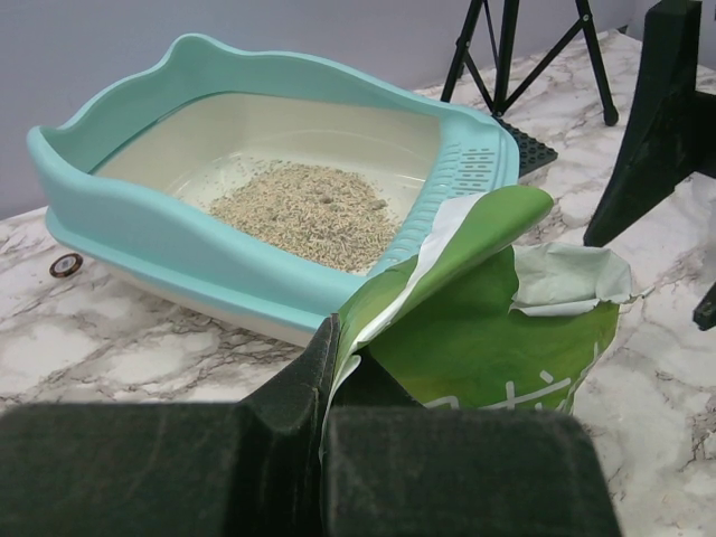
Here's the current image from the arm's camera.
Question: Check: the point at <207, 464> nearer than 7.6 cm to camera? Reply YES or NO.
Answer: YES

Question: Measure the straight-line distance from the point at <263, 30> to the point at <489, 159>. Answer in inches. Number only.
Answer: 15.5

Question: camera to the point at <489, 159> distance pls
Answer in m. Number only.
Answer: 0.428

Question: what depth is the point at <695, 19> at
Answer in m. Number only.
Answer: 0.193

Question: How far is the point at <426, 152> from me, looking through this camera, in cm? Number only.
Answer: 53.4

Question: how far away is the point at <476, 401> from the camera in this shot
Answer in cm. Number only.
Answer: 16.5

